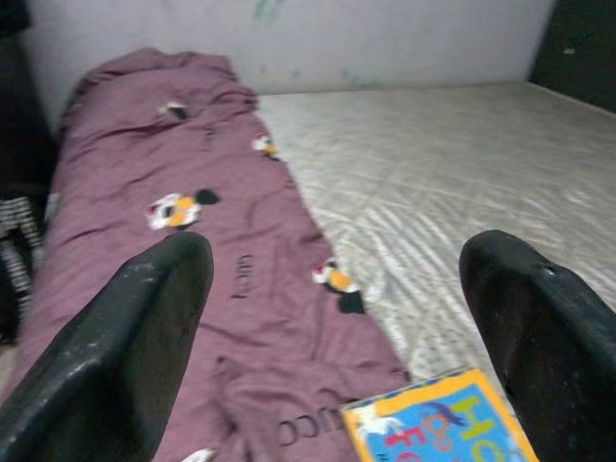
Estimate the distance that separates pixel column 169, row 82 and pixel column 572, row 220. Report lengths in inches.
Estimated: 39.5 inches.
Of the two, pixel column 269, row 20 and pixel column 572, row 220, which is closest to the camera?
Pixel column 572, row 220 is closer.
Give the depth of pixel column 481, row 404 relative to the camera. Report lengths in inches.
Roughly 16.7 inches.
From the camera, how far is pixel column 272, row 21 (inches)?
I'd say 47.9 inches.
